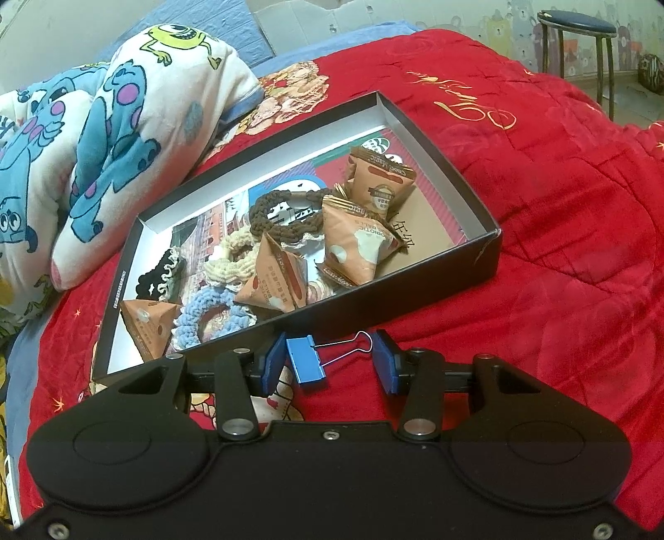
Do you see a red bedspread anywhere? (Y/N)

Y.

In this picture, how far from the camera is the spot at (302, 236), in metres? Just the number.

0.218

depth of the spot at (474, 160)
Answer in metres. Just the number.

0.203

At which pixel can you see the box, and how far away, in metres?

(413, 304), 0.169 metres

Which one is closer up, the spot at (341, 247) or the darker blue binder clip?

darker blue binder clip

